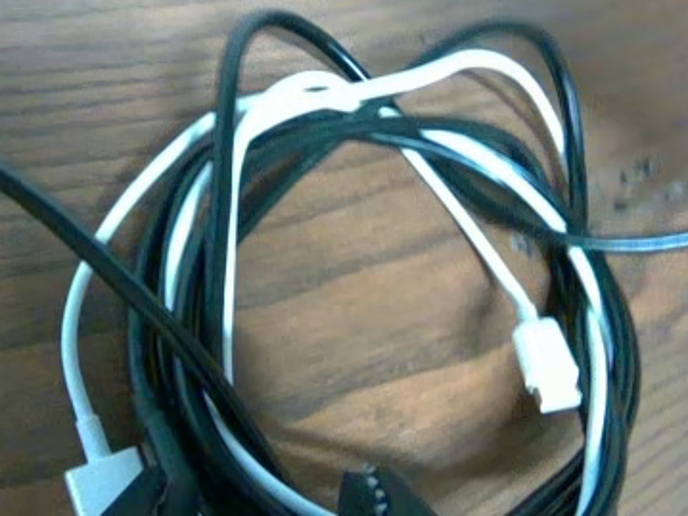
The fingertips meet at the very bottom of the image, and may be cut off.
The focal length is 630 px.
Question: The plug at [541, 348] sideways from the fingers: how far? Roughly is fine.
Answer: 66 mm right

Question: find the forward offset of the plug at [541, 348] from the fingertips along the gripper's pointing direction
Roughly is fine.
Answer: 58 mm

